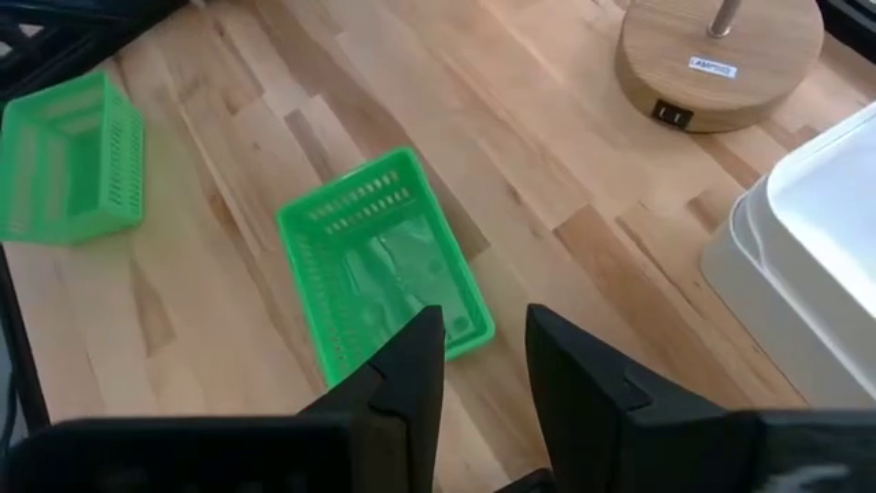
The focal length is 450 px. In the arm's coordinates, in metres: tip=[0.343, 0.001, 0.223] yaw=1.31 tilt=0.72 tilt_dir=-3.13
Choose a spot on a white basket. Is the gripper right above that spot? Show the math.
White basket: at (821, 234)
Where the gripper would land: (532, 373)
Error right in the picture ≈ 0.170 m
Error up in the picture ≈ 0.070 m
Picture right, in the arm's axes = (cos(yaw), sin(yaw)) = (cos(1.31), sin(1.31)) = (0.258, 0.966)
Picture up, in the arm's axes = (-sin(yaw), cos(yaw)) = (-0.966, 0.258)
Move = error right × picture right + error up × picture up = 0.170 × (0.258, 0.966) + 0.070 × (-0.966, 0.258) = (-0.024, 0.182) m
Target = tip + move = (0.343, 0.001) + (-0.024, 0.182) = (0.319, 0.183) m
Length of the move = √((-0.024)² + 0.182²) = 0.184 m
Lined up (within 0.02 m)? 0.184 ≥ 0.02, so no
